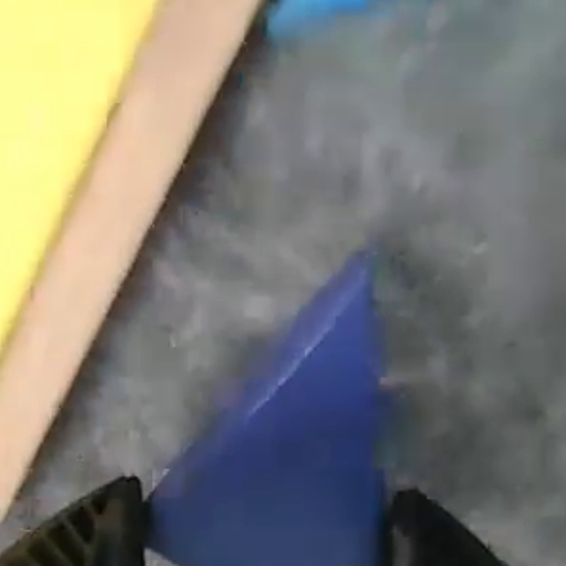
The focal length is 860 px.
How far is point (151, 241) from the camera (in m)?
0.12
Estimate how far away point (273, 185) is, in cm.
12.2
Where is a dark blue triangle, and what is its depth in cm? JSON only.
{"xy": [271, 505], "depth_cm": 12.0}
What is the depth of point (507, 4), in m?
0.12
